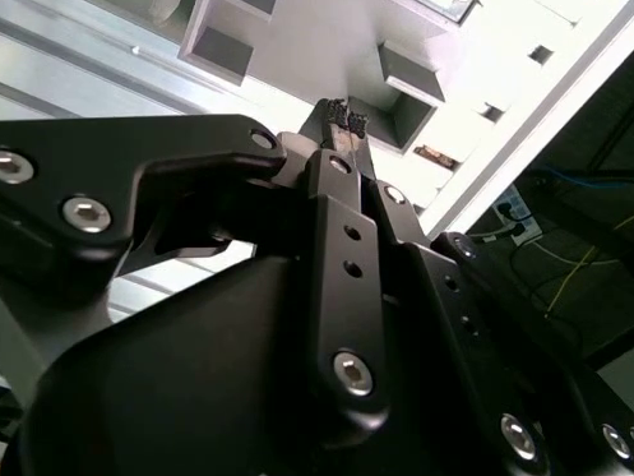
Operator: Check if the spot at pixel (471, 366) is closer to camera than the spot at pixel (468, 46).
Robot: Yes
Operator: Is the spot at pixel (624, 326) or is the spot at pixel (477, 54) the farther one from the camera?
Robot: spot at pixel (624, 326)
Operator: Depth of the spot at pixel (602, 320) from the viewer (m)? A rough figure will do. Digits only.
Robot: 1.61
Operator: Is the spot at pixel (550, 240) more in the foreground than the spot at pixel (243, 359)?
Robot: No
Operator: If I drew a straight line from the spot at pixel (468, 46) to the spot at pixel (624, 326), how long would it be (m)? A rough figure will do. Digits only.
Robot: 1.66
